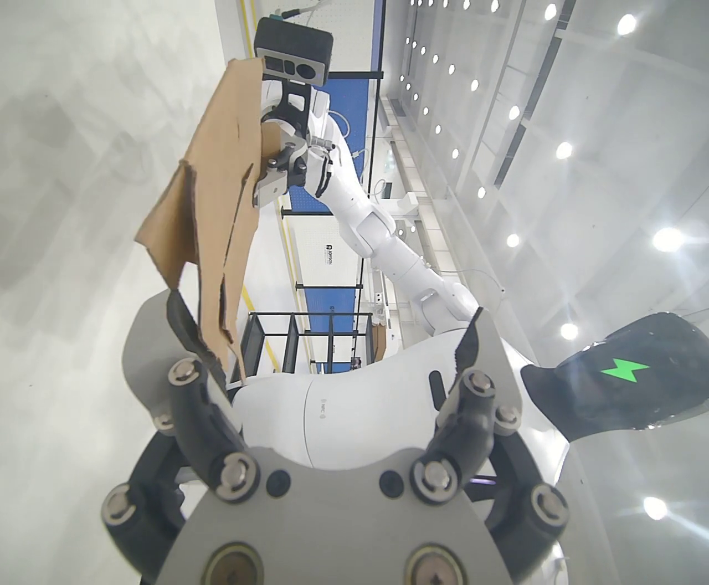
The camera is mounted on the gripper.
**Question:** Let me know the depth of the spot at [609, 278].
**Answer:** I'd say 3.15 m.

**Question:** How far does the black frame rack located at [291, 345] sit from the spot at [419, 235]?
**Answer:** roughly 4.97 m

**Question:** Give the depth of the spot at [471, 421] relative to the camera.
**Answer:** The camera is 0.07 m from the spot at [471, 421].

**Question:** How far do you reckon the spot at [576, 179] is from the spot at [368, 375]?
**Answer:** I get 4.63 m.

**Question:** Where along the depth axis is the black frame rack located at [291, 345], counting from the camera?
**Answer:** About 2.18 m from the camera.

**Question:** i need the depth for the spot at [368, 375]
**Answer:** The depth is 0.55 m.

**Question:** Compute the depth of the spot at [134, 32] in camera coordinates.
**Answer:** I'd say 0.25 m.

